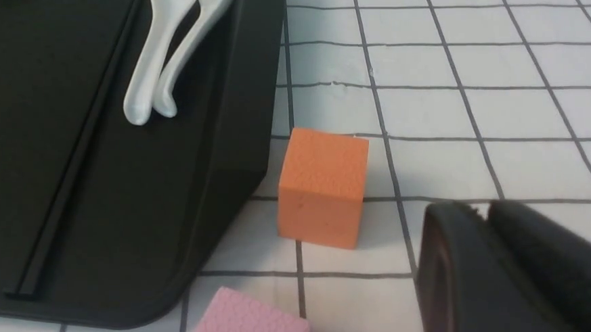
I need the length of the orange cube at pixel (323,185). I need it in inches.
1.7
What's the orange cube at pixel (323,185)'s width? I need it in inches.
1.2
